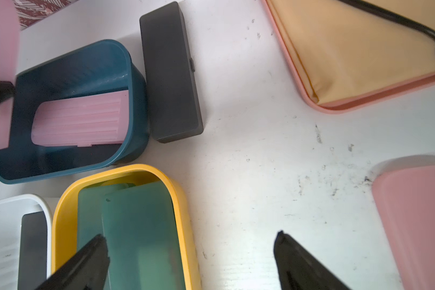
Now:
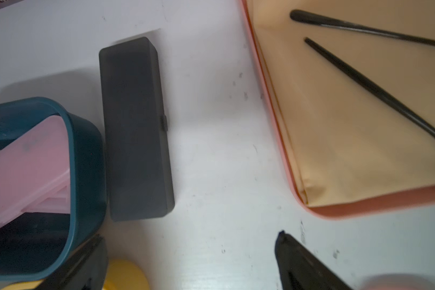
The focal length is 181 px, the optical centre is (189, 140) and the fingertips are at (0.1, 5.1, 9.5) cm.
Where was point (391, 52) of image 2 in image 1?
out of view
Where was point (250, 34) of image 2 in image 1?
out of view
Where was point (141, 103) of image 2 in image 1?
[173, 49]
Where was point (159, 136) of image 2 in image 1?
[190, 73]
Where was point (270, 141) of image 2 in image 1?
[282, 65]
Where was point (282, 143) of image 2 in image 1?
[292, 62]
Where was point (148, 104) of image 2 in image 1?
[179, 48]
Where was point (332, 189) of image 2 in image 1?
[339, 85]
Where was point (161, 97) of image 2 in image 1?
[189, 47]
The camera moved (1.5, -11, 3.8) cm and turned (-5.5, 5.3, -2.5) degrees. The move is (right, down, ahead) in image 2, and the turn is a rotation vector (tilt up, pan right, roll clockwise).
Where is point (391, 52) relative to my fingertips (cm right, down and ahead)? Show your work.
Match in image 1: out of view, so can't triangulate
Depth by eye ≈ 17.9 cm
Right of the camera ≈ 20.1 cm
Down from the camera ≈ -8.1 cm
Offset = (right, down, depth) - fingertips = (20.1, -8.1, 17.9) - (0.1, 5.1, 9.5) = (20.0, -13.2, 8.4) cm
Between the fingers? no
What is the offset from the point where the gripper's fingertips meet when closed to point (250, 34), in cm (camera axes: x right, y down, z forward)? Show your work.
Match in image 1: out of view, so can't triangulate
Depth by eye ≈ 20.1 cm
Right of the camera ≈ 6.7 cm
Down from the camera ≈ -11.0 cm
Offset = (right, down, depth) - fingertips = (6.7, -11.0, 20.1) - (0.1, 5.1, 9.5) = (6.6, -16.1, 10.6) cm
Between the fingers? no
